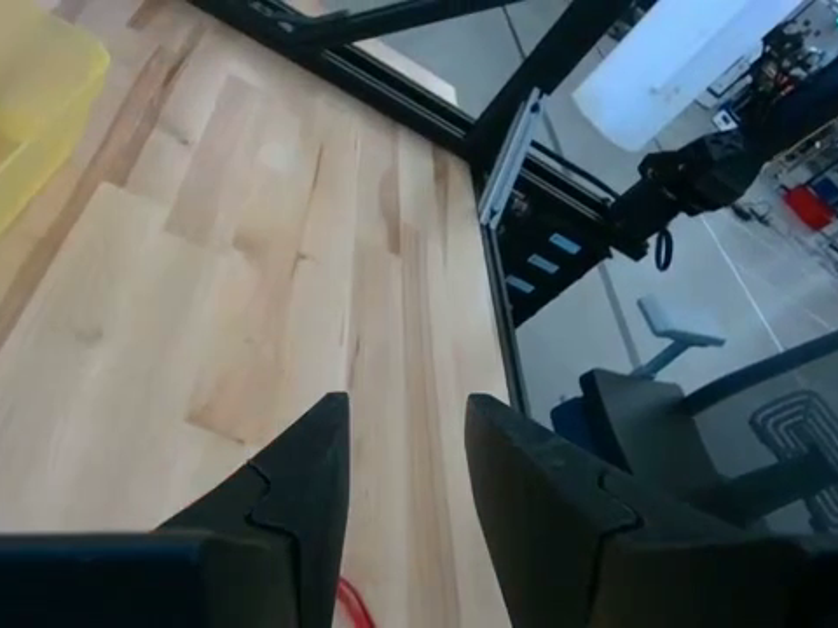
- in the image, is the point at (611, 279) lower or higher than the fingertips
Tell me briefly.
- In the image, the point at (611, 279) appears higher than the fingertips.
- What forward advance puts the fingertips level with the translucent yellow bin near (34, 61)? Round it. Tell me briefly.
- The translucent yellow bin: 9 inches.
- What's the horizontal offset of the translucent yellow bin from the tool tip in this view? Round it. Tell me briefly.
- 7 inches to the left, roughly.
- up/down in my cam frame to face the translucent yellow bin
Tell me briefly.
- Direction: up.
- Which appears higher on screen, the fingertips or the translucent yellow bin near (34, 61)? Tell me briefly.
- In the shot, the translucent yellow bin near (34, 61) appears higher than the fingertips.
